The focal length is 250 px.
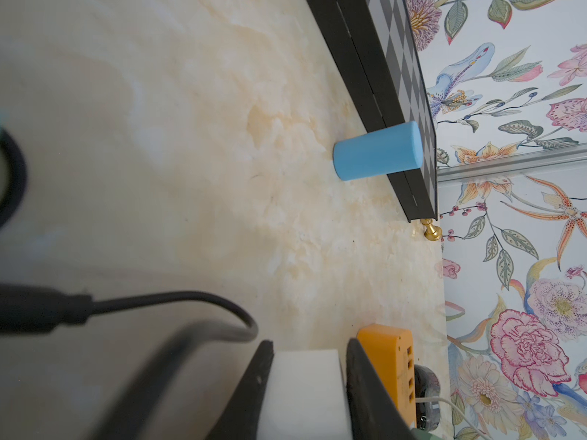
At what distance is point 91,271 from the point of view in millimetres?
71

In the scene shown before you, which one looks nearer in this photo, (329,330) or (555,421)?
(329,330)

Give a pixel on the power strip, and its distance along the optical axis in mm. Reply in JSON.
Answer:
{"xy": [387, 363], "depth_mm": 172}

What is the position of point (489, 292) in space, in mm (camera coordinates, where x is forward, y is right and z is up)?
(590, 496, -170)

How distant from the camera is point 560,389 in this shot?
1.578 feet

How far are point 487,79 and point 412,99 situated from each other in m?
0.29

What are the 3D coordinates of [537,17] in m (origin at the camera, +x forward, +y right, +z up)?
(0.307, 0.334, 0.259)

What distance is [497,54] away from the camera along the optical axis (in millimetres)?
363

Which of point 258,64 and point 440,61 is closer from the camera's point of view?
point 258,64

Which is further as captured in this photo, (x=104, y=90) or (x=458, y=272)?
(x=458, y=272)

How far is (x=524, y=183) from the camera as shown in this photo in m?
0.60

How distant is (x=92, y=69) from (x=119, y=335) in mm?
71

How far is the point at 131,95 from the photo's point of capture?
8.1cm

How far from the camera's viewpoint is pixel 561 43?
33.3 cm

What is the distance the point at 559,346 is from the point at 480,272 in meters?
0.19

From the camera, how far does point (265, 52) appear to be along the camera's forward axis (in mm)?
133

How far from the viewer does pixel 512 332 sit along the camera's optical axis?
1.792ft

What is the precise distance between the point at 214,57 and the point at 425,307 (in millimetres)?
438
